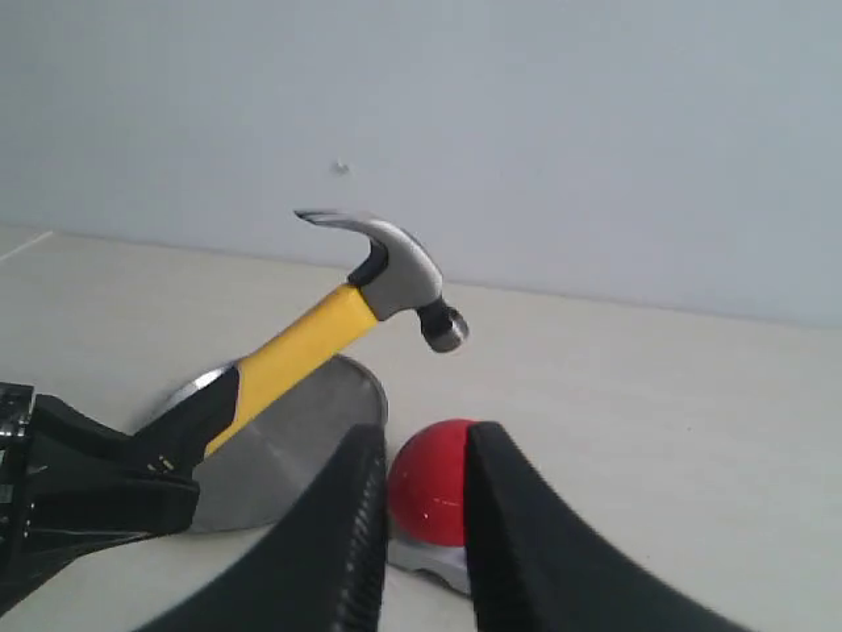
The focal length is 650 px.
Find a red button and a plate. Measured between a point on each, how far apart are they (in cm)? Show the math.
Red button: pixel (430, 494), depth ~ 37.7 cm
Plate: pixel (283, 449), depth ~ 51.2 cm
Difference across the image ~ 11.4 cm
Depth difference = 51.2 - 37.7 = 13.5 cm
Distance = sqrt(difference across the image**2 + depth difference**2) = sqrt(11.4**2 + 13.5**2) = 17.7 cm
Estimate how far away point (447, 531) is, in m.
0.369
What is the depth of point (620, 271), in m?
0.636
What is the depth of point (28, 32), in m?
0.770
